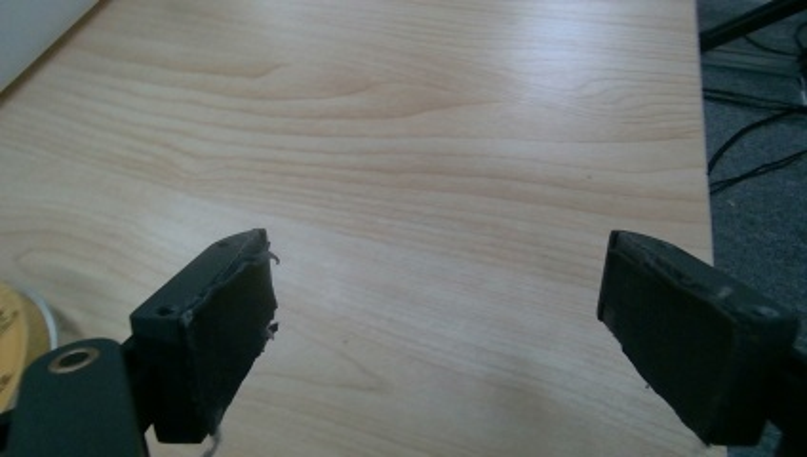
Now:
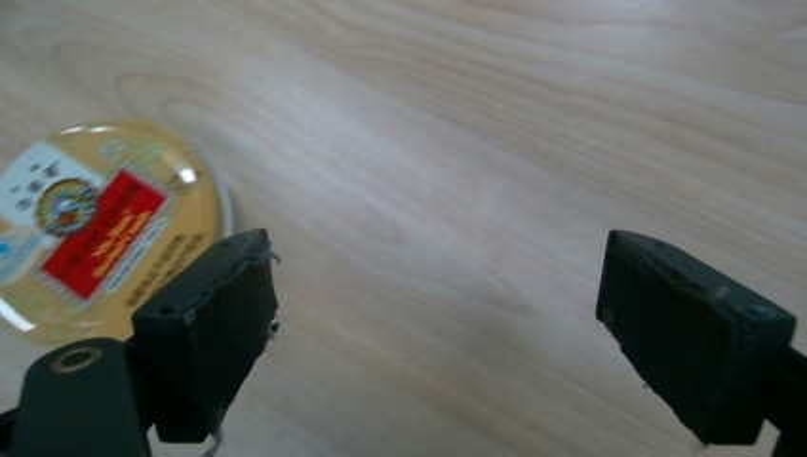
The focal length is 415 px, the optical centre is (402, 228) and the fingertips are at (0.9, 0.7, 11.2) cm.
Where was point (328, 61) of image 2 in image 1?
[180, 190]
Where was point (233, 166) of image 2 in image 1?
[79, 301]
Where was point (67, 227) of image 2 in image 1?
out of view
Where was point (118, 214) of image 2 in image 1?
out of view
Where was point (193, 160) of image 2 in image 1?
[11, 302]
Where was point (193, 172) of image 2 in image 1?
[10, 313]
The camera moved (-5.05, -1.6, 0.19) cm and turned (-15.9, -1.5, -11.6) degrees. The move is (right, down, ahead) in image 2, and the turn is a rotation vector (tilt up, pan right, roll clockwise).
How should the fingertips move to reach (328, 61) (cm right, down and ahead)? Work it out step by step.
In image 1: (180, 190)
Lens distortion: small
Corrected for the turn = (180, 190) rotated by (15.9, 1.5, 11.6) degrees = (201, 22)
Disparity in x = 201 - 328 = -127 px
Pixels from centre = 201 - 402 = -201 px
Depth = (focal length * move right - pixels from centre * move ahead) / disparity = (415 * (-5.05) - (-201) * 0.19) / (-127) = (-2095.75 - (-38.19)) / (-127) = -2057.56 / (-127) = 16.2 cm
Right of the camera = (x - centre x) * depth / focal length = (328 - 402) * 16.2 / 415 = -2.9 cm
Down from the camera = (y - centre y) * depth / focal length = (61 - 228) * 16.2 / 415 = -6.5 cm
From the fingertips = (right, down, depth) - fingertips = (-2.9, -6.5, 16.2) - (0.9, 0.7, 11.2) = (-3.8, -7.2, 5.0) cm
Would closing now pinch that exact spot? no
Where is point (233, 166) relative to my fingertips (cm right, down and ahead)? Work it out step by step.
In image 1: (79, 301)
Lens distortion: small
Corrected for the turn = (79, 301) rotated by (15.9, 1.5, 11.6) degrees = (96, 121)
Disparity in x = 96 - 233 = -137 px
Pixels from centre = 96 - 402 = -306 px
Depth = (focal length * move right - pixels from centre * move ahead) / disparity = (415 * (-5.05) - (-306) * 0.19) / (-137) = (-2095.75 - (-58.14)) / (-137) = -2037.61 / (-137) = 14.9 cm
Right of the camera = (x - centre x) * depth / focal length = (233 - 402) * 14.9 / 415 = -6.1 cm
Down from the camera = (y - centre y) * depth / focal length = (166 - 228) * 14.9 / 415 = -2.2 cm
From the fingertips = (right, down, depth) - fingertips = (-6.1, -2.2, 14.9) - (0.9, 0.7, 11.2) = (-7.0, -2.9, 3.7) cm
Would closing now pinch that exact spot? no
